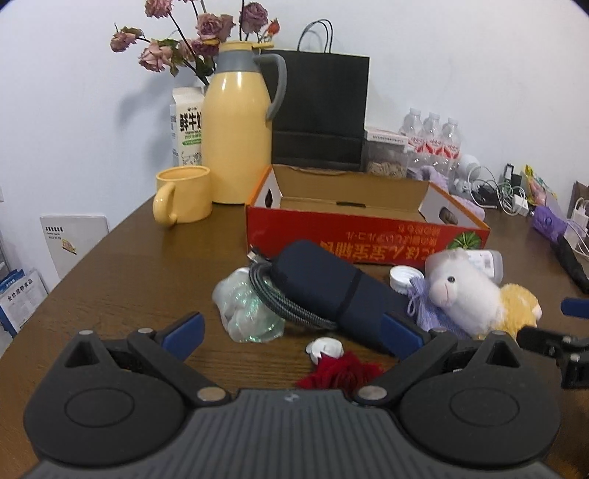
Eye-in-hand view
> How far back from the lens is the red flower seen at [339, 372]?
Around 16.6 centimetres
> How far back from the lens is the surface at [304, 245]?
Around 25.8 centimetres
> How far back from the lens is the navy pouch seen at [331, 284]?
Around 22.7 centimetres
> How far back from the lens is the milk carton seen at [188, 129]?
Around 52.5 centimetres
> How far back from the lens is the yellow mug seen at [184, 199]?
Around 40.7 centimetres
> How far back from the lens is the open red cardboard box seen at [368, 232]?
Around 31.5 centimetres
